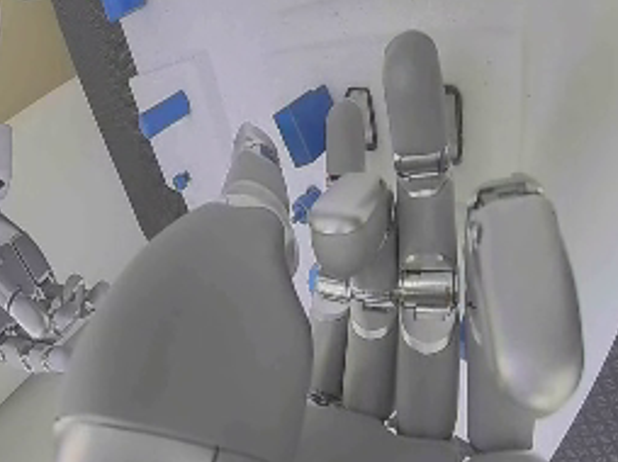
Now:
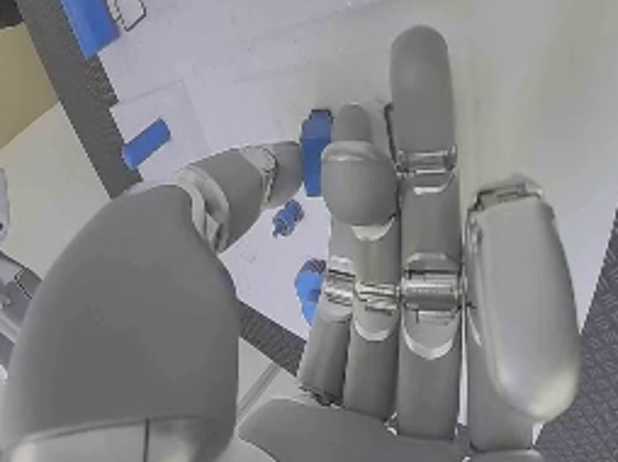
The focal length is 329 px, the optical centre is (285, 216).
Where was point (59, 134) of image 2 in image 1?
[74, 108]
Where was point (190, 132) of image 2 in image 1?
[211, 106]
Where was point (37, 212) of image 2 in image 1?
[44, 182]
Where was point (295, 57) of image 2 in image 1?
[336, 29]
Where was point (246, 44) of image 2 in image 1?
[283, 14]
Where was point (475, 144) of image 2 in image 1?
[520, 138]
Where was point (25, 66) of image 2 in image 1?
[44, 36]
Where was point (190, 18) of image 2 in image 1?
out of view
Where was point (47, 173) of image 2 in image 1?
[57, 145]
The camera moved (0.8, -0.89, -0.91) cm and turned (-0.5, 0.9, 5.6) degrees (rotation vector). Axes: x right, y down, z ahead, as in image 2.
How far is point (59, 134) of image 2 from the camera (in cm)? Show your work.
Same point in image 1: (74, 108)
Lens distortion: too large to triangulate
Depth: about 123.3 cm
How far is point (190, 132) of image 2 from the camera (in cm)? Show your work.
Same point in image 1: (211, 106)
Lens distortion: too large to triangulate
Depth: about 22.1 cm
